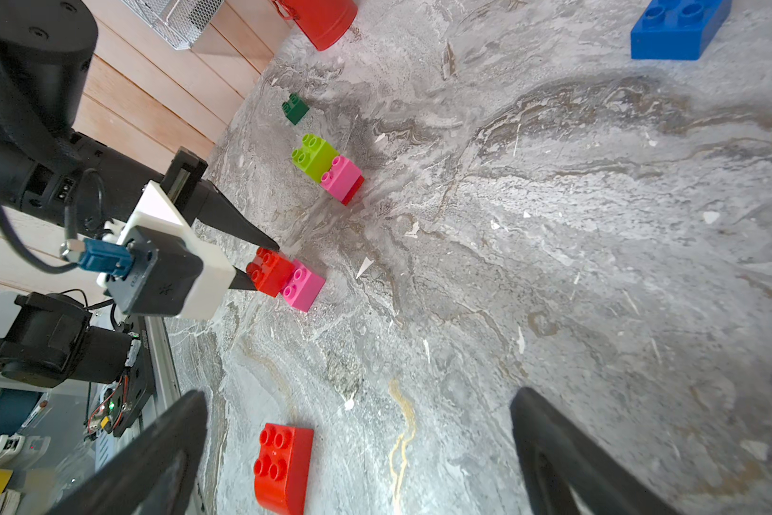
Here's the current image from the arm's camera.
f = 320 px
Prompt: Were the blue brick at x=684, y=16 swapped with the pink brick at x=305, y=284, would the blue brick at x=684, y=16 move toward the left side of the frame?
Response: Yes

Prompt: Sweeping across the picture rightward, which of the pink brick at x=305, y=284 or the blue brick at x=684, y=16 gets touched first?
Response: The pink brick

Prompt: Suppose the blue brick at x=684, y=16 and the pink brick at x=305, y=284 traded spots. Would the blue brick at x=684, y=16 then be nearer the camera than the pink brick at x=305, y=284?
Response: No

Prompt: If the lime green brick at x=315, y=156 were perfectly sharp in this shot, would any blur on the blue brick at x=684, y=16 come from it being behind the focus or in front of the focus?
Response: In front of the focus

